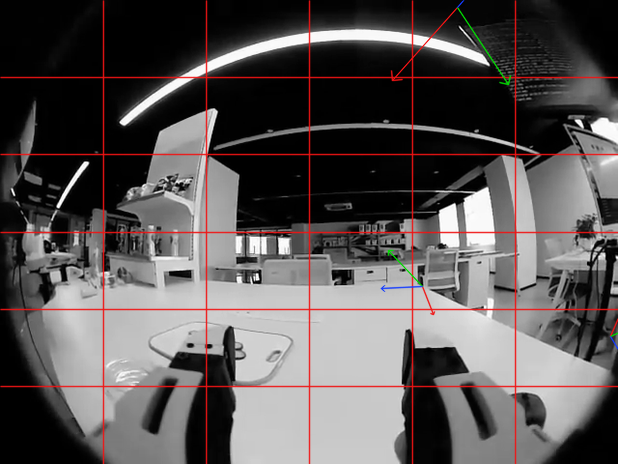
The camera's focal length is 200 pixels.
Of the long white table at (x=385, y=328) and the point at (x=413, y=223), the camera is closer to the long white table at (x=385, y=328).
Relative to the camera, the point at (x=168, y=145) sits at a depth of 128 centimetres.
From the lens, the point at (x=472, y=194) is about 432 centimetres away.
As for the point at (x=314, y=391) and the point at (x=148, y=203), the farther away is the point at (x=148, y=203).
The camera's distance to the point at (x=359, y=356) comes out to 31 centimetres.
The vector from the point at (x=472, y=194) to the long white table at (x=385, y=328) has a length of 565 centimetres.
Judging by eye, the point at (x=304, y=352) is 33 centimetres from the camera.
